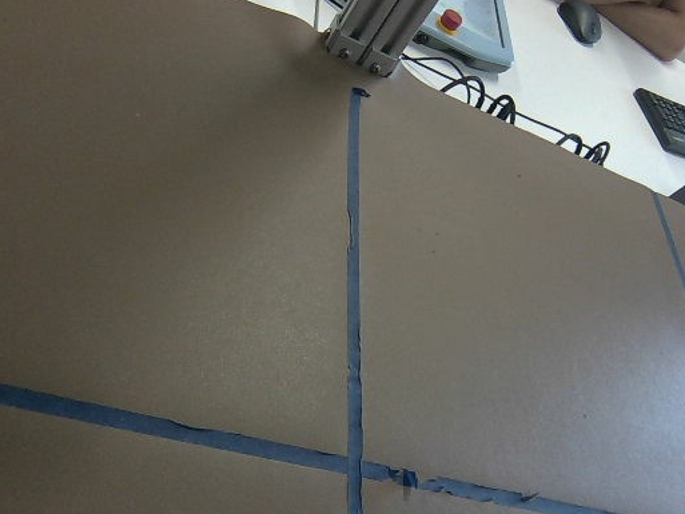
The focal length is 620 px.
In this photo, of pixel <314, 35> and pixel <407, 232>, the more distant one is pixel <314, 35>.
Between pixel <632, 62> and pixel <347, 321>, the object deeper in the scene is pixel <632, 62>.
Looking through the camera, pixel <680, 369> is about 575 millimeters away.
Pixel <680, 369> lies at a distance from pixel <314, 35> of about 452 millimeters.
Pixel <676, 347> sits 590 millimeters from the camera.
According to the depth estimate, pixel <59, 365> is 309 millimeters from the camera.
